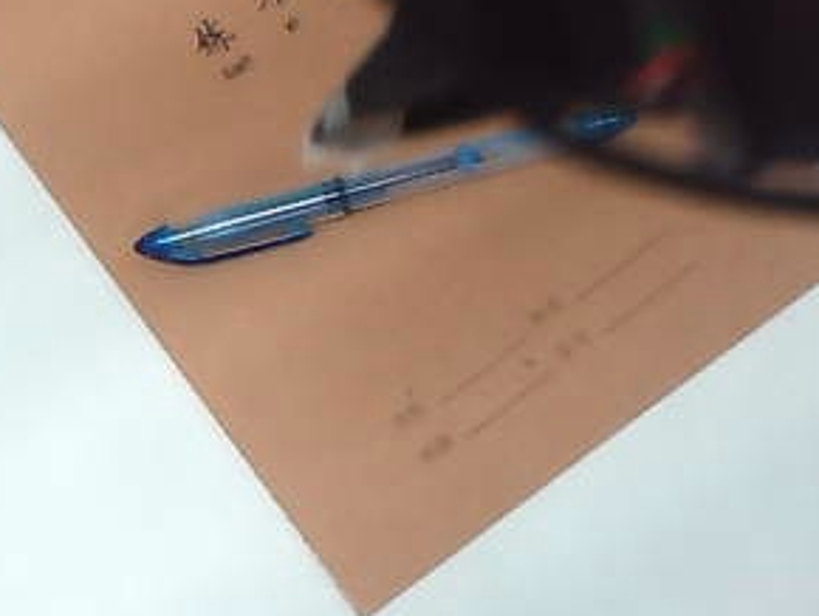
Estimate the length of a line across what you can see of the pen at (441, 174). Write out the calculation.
Actual size ≈ 15.0 cm
Edge pixels: (144, 255), (632, 122)
Size in the image = √((632 - 144)² + (255 - 122)²) = 506 px
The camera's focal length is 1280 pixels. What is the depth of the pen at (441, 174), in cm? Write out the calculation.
Distance = focal length × actual size / size in the image = 1280 × 15.0 / 506 = 37.9 cm
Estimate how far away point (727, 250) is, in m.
0.369
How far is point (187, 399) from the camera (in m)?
0.395
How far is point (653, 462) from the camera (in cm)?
36.5
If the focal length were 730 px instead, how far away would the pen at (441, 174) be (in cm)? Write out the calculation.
Distance = focal length × actual size / size in the image = 730 × 15.0 / 506 = 21.6 cm
